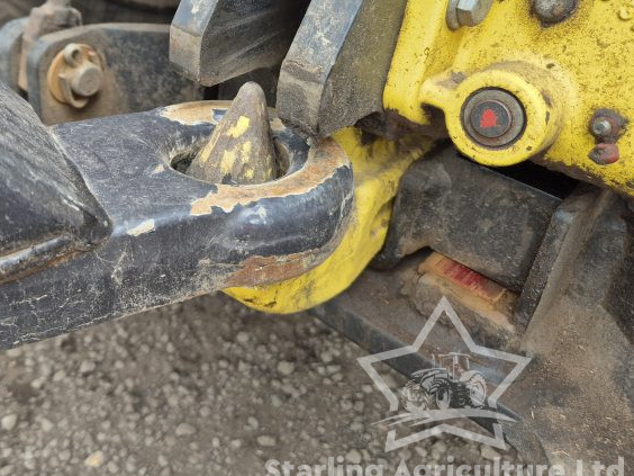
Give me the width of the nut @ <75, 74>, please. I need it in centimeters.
4.2cm.
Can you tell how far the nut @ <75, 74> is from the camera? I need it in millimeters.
677mm.
